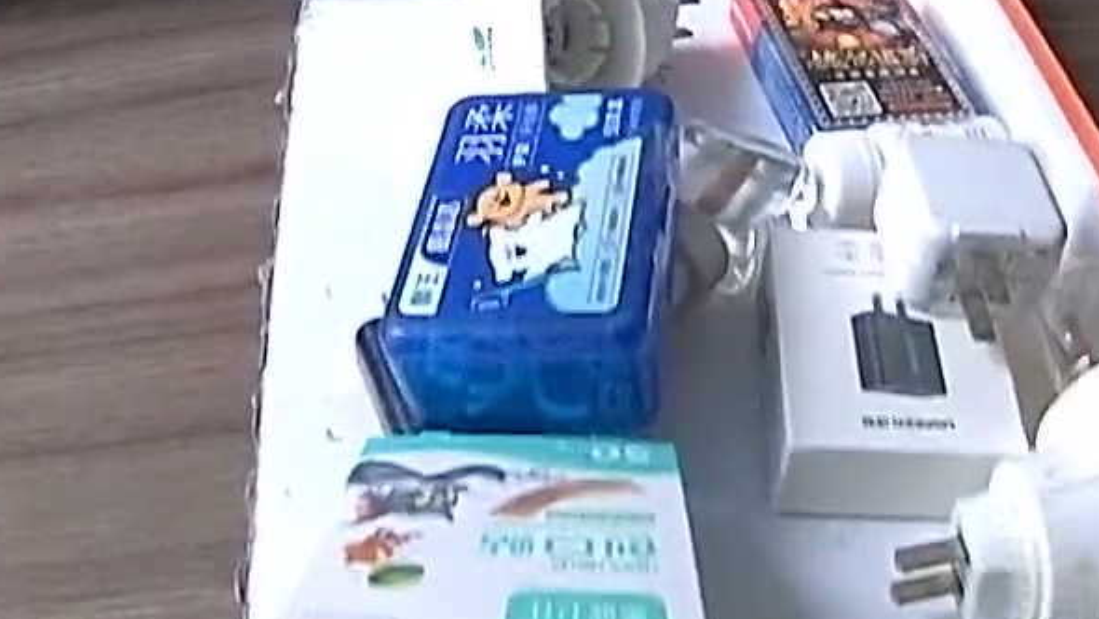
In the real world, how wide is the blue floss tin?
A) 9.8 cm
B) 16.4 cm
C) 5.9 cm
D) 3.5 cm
C) 5.9 cm
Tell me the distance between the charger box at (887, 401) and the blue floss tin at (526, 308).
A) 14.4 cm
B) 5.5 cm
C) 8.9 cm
C) 8.9 cm
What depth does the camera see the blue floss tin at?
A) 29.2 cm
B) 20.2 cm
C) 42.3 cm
A) 29.2 cm
